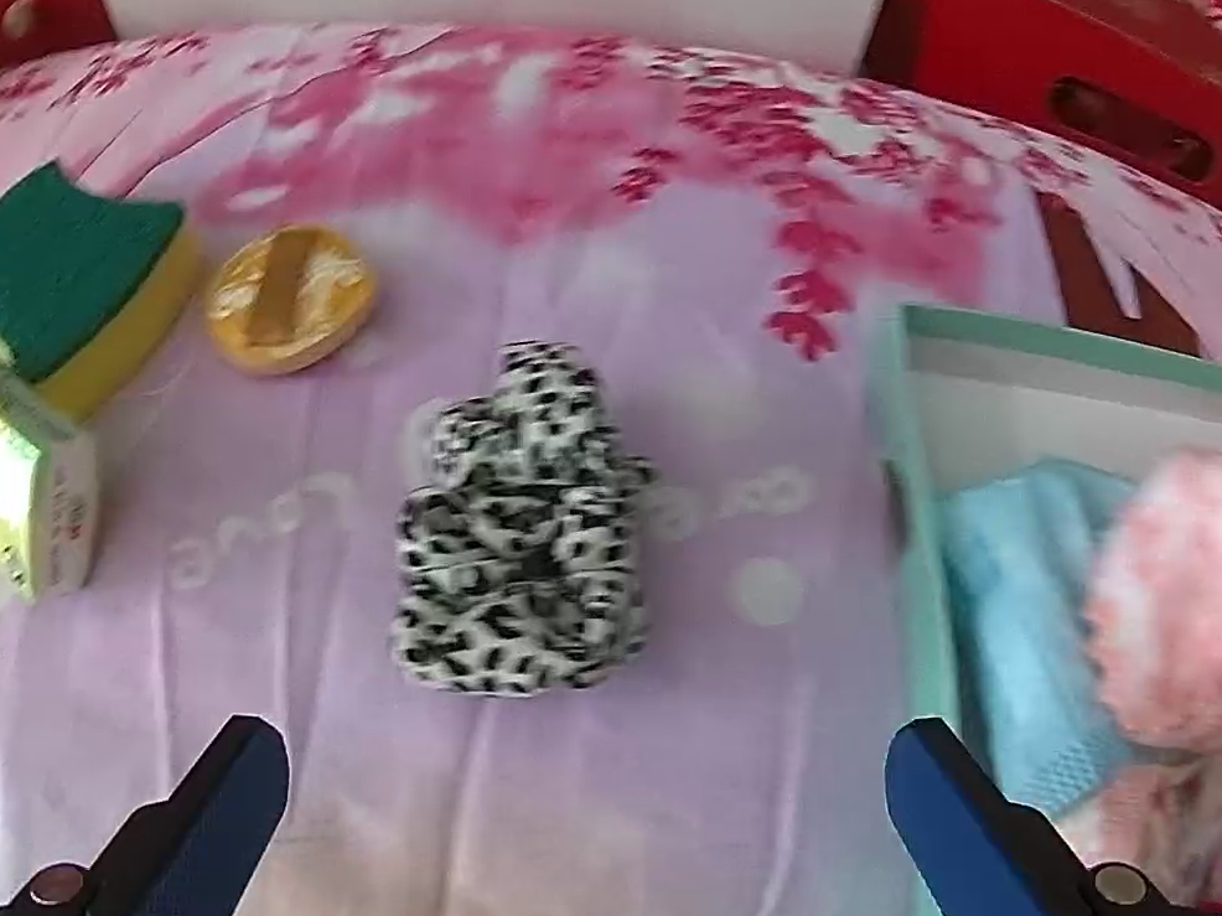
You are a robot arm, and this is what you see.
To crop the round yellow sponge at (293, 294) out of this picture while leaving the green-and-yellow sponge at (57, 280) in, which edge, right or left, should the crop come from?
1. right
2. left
1.
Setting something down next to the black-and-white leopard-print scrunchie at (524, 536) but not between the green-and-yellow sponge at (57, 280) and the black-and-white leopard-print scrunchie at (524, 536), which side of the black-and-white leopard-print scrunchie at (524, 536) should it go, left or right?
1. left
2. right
2.
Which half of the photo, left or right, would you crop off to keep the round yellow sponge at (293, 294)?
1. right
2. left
1.
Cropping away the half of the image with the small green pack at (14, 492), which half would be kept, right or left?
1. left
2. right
2.
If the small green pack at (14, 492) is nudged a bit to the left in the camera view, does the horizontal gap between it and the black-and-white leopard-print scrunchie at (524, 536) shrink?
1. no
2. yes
1.
